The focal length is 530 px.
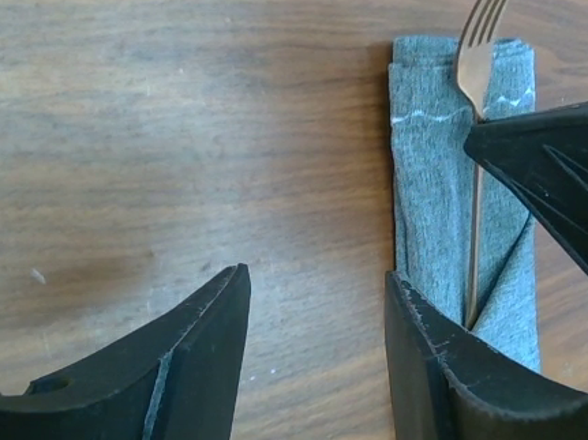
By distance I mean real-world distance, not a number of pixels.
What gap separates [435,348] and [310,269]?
0.520ft

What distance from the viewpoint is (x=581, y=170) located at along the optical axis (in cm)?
18.2

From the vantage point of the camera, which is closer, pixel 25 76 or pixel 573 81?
pixel 25 76

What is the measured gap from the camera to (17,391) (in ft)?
0.657

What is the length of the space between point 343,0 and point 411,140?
0.072 m

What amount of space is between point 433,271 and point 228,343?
0.150m

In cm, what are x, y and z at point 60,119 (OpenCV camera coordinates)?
(-8.3, -3.6, 19.5)

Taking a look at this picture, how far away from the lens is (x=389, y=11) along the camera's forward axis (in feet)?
0.818

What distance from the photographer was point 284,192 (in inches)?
9.30

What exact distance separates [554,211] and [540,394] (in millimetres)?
148

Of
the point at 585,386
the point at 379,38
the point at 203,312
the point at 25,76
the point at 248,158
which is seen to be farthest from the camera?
the point at 585,386

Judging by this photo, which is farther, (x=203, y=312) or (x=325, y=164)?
(x=325, y=164)

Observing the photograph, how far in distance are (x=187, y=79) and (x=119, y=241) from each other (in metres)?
0.068

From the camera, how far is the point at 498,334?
0.269 m

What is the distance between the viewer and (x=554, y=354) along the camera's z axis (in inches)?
13.16

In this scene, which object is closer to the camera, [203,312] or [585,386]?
[203,312]

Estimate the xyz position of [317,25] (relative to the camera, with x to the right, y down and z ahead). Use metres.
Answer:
(0.010, -0.087, 0.233)

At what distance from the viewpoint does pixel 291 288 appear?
24.3 cm

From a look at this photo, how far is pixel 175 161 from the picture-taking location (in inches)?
8.43

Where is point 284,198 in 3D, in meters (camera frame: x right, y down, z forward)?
(-0.004, -0.010, 0.237)

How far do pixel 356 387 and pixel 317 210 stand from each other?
0.092 meters

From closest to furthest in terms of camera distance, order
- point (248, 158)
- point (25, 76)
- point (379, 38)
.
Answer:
point (25, 76) → point (248, 158) → point (379, 38)

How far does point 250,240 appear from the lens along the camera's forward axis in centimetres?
23.2
